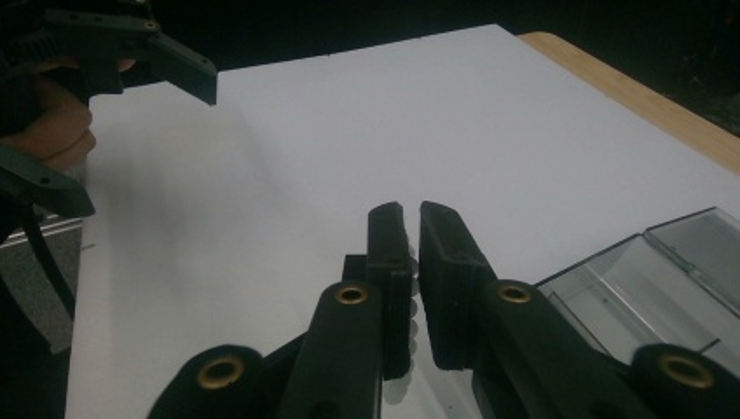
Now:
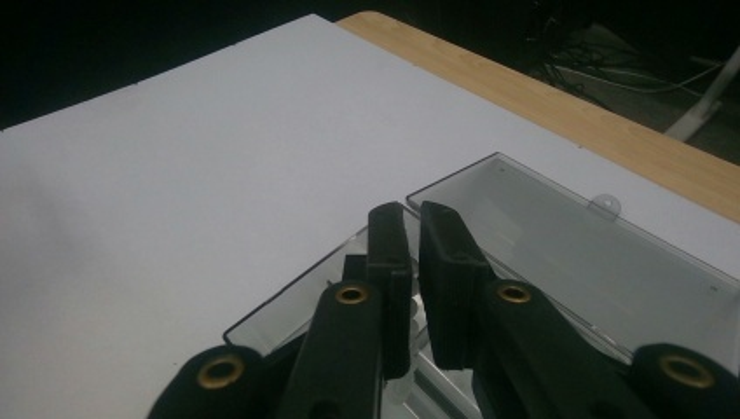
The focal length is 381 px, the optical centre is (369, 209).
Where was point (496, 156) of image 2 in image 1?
[713, 211]
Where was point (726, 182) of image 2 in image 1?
out of view
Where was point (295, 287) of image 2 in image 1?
hidden
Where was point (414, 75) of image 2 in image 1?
[607, 106]
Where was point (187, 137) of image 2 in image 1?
[380, 115]
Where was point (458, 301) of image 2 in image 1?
on the gripper
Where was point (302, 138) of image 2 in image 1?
[494, 143]
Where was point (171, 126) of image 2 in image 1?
[364, 102]
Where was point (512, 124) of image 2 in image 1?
[726, 180]
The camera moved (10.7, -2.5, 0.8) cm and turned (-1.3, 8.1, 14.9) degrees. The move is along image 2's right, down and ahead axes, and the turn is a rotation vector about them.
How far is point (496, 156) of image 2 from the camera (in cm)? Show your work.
Same point in image 1: (713, 211)
Lens distortion: small
With the camera's turn undone = (713, 211) rotated by (1.3, -8.1, -14.9) degrees = (616, 130)
Disparity in x = 616 - 496 = 120 px
Pixels from centre = 616 - 369 = 247 px
Depth = (focal length × move right - pixels from centre × move ahead) / disparity = (381 × 10.7 - 247 × 0.8) / 120 = (4076.7 - 197.6) / 120 = 3879.1 / 120 = 32.3 cm
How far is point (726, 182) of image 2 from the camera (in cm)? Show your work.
Same point in image 1: out of view, so can't triangulate
Depth by eye ≈ 31.3 cm
